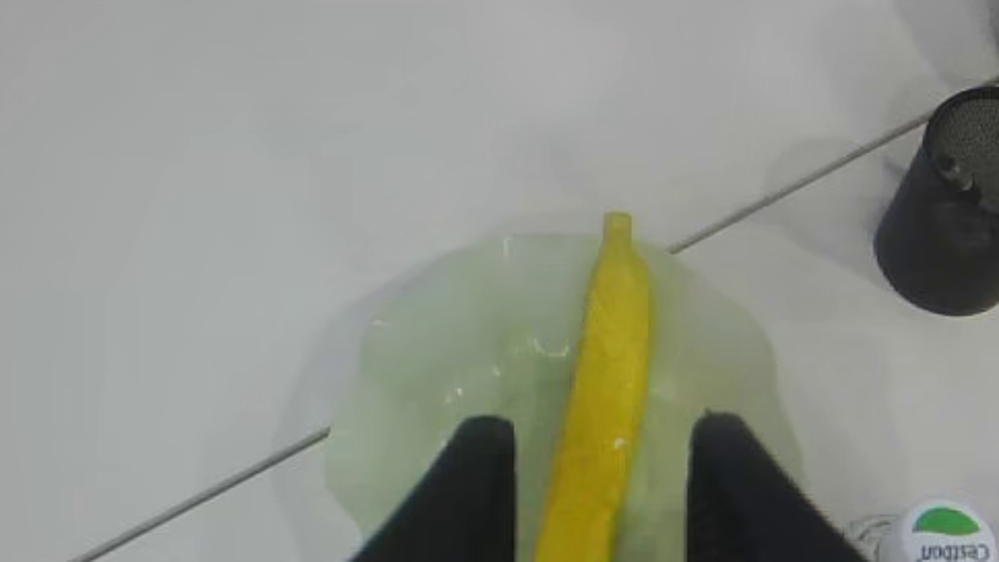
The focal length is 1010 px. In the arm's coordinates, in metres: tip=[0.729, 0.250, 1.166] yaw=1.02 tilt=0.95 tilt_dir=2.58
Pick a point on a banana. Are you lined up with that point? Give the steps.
Banana: pixel (607, 379)
Spot straight below the gripper: below the picture
Error right in the picture: about 0.016 m
Error up in the picture: about 0.171 m
Picture right, in the arm's axes = (cos(yaw), sin(yaw)) = (cos(1.02), sin(1.02)) = (0.523, 0.852)
Picture up, in the arm's axes = (-sin(yaw), cos(yaw)) = (-0.852, 0.523)
Move = error right * picture right + error up * picture up = 0.016 * (0.523, 0.852) + 0.171 * (-0.852, 0.523) = (-0.137, 0.103) m
New position = tip + move = (0.729, 0.250) + (-0.137, 0.103) = (0.592, 0.353) m
Length of the move = sqrt((-0.137)^2 + 0.103^2) = 0.171 m
Lined up (within 0.02 m)? 0.171 >= 0.02, so no
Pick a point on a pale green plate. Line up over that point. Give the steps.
Pale green plate: pixel (417, 360)
Spot straight below the gripper: below the picture
Error right in the picture: about -0.081 m
Error up in the picture: about 0.184 m
Picture right, in the arm's axes = (cos(yaw), sin(yaw)) = (cos(1.02), sin(1.02)) = (0.523, 0.852)
Picture up, in the arm's axes = (-sin(yaw), cos(yaw)) = (-0.852, 0.523)
Move = error right * picture right + error up * picture up = -0.081 * (0.523, 0.852) + 0.184 * (-0.852, 0.523) = (-0.199, 0.027) m
New position = tip + move = (0.729, 0.250) + (-0.199, 0.027) = (0.530, 0.277) m
Length of the move = sqrt((-0.199)^2 + 0.027^2) = 0.201 m
Lined up to begin with (within 0.02 m)? 0.201 >= 0.02, so no
